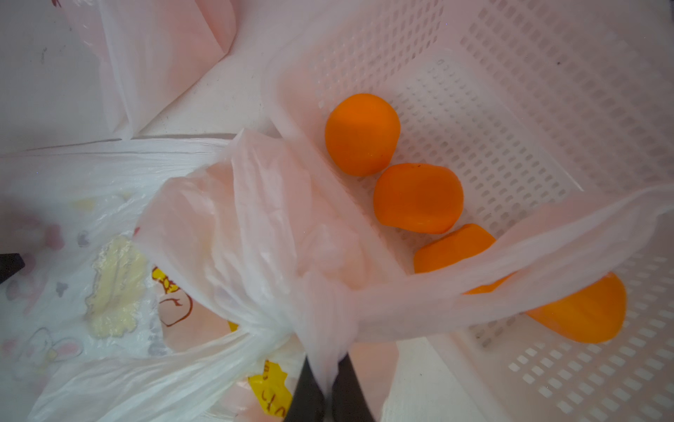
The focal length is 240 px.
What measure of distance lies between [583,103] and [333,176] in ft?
0.822

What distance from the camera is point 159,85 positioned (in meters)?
0.257

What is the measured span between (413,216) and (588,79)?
0.197m

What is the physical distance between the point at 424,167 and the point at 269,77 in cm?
14.4

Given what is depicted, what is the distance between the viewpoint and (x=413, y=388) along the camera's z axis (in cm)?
23.6

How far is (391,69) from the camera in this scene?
26.9 cm

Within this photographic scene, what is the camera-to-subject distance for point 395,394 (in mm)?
237

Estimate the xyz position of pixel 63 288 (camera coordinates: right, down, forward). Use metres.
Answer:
(-0.306, 0.085, 0.274)

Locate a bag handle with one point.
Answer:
[495, 308]

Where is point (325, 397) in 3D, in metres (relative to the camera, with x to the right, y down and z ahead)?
(0.000, 0.049, 0.067)

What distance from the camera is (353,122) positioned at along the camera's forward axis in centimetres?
22.4

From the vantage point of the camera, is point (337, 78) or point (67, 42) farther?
point (67, 42)

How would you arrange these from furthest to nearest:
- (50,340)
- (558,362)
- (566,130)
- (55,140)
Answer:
1. (55,140)
2. (50,340)
3. (566,130)
4. (558,362)

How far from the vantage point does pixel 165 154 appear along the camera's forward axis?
0.951 ft

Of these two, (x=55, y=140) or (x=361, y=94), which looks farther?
(x=55, y=140)

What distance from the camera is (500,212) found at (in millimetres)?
256

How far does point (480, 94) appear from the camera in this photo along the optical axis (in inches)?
11.09

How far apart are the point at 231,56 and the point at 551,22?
343 millimetres
